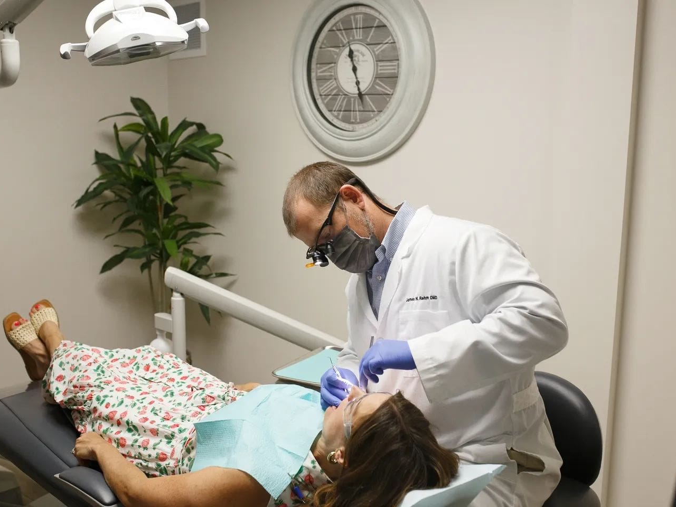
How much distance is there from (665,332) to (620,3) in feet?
3.46

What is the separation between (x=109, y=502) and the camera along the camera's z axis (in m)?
1.43

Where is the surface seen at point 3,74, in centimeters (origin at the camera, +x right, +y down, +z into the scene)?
(-95, -51, 179)

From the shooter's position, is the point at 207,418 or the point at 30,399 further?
the point at 30,399

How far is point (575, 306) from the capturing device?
2157mm

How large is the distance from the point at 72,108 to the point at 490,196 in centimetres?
207

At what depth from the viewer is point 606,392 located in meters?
2.14

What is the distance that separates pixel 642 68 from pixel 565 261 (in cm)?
66

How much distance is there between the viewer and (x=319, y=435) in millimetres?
1450

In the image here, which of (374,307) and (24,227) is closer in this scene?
(374,307)

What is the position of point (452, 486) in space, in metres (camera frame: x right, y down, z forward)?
(0.21, 0.43, 1.18)

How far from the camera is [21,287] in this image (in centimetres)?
301

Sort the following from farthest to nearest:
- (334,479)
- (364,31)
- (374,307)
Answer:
(364,31) > (374,307) > (334,479)

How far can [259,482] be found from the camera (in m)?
1.34

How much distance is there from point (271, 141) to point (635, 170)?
165cm

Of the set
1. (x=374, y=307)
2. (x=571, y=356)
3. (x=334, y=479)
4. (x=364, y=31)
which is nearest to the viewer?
(x=334, y=479)

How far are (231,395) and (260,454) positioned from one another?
0.54m

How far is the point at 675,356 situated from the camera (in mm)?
2038

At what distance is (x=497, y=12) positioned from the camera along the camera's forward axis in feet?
7.54

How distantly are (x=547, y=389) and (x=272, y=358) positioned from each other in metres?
1.93

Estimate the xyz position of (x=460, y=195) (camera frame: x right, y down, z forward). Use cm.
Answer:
(48, -23, 249)

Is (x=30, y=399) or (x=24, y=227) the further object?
(x=24, y=227)

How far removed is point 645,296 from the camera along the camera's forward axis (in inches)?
82.4
